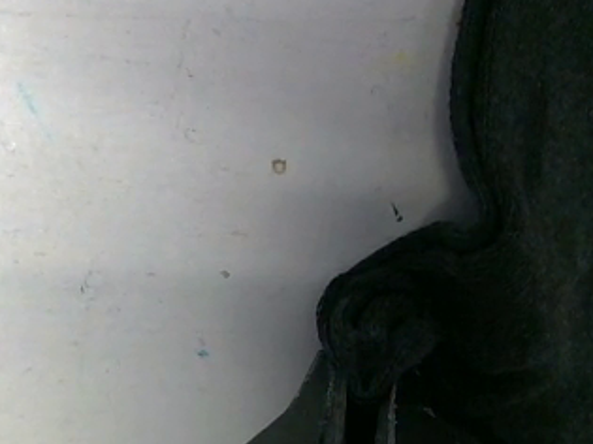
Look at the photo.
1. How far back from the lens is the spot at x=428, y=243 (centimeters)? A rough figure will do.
about 15 centimeters
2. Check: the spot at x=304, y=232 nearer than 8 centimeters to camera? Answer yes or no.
no
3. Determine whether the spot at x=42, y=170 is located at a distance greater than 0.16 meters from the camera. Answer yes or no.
no
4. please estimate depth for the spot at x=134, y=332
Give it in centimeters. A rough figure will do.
about 14 centimeters
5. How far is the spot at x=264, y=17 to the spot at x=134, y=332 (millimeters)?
about 61 millimeters
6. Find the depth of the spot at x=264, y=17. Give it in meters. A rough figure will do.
about 0.13 meters
